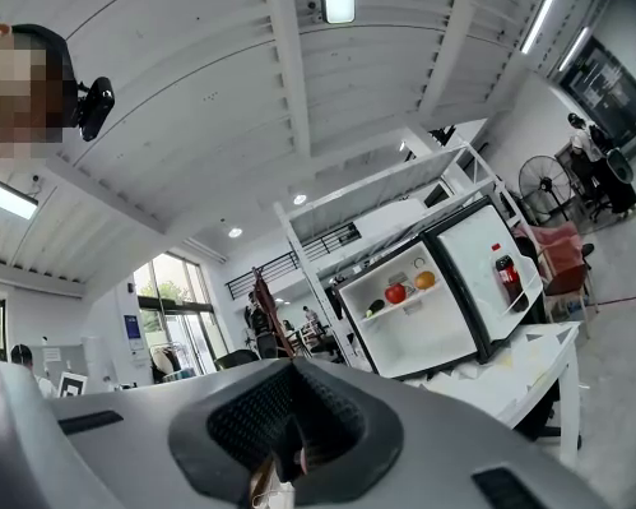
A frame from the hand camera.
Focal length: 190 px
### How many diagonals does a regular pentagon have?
Five diagonals

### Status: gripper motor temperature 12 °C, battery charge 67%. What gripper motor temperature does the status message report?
The gripper motor temperature is 12 °C.

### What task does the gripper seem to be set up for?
Handling items in a small open container

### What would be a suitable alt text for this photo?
A tilted wide-angle view of a bright workshop, with an open mini fridge on a white table.

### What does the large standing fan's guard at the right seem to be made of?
It seems to be made of metal wire.

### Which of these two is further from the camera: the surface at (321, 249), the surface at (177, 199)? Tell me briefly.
Probably the surface at (321, 249).

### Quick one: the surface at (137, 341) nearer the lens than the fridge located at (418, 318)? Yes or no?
No.

